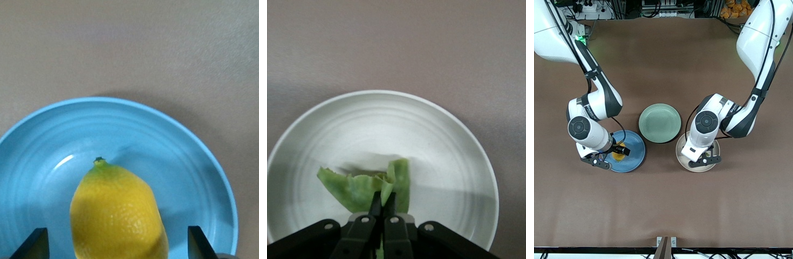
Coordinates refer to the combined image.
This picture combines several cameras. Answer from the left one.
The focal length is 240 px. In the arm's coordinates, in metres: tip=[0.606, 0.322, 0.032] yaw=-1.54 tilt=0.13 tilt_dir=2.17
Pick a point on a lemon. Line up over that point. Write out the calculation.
Lemon: pixel (117, 225)
Going straight down, the gripper lands at: (118, 229)
Gap right in the image ≈ 0.005 m
Gap up in the image ≈ 0.020 m
Image right, in the arm's axes = (cos(yaw), sin(yaw)) = (cos(-1.54), sin(-1.54)) = (0.031, -1.000)
Image up, in the arm's axes = (-sin(yaw), cos(yaw)) = (1.000, 0.031)
Move = gap right * image right + gap up * image up = 0.005 * (0.031, -1.000) + 0.020 * (1.000, 0.031) = (0.020, -0.004) m
Goal = tip + move = (0.606, 0.322) + (0.020, -0.004) = (0.626, 0.318) m
Distance to move = sqrt(0.020^2 + (-0.004)^2) = 0.02040 m
Lined up already (within 0.02 m)? 0.02040 >= 0.02, so no
